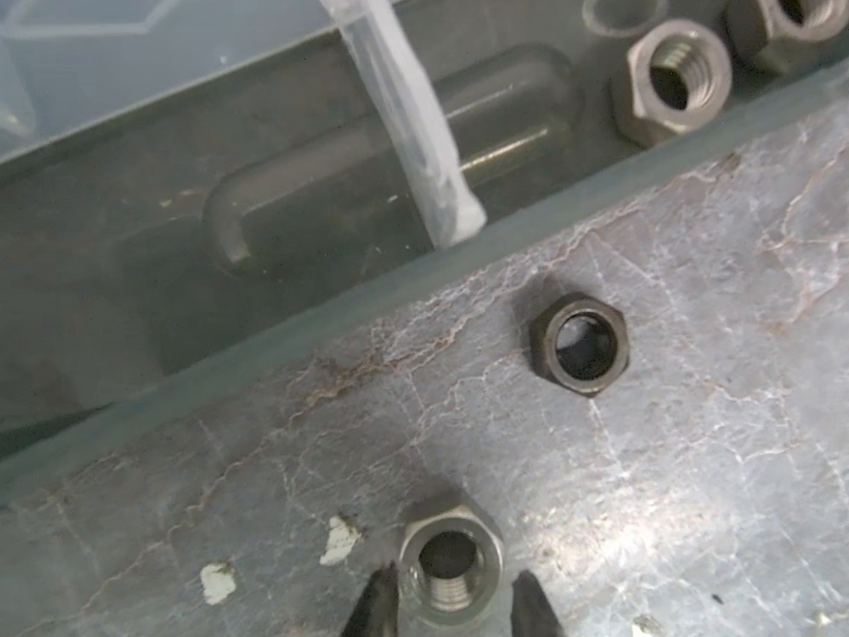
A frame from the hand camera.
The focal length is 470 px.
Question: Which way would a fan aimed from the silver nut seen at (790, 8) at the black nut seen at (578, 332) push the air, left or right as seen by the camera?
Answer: left

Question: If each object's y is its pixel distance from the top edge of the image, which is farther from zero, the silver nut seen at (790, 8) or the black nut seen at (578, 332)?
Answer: the black nut

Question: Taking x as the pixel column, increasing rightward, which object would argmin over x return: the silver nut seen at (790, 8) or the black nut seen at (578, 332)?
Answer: the black nut

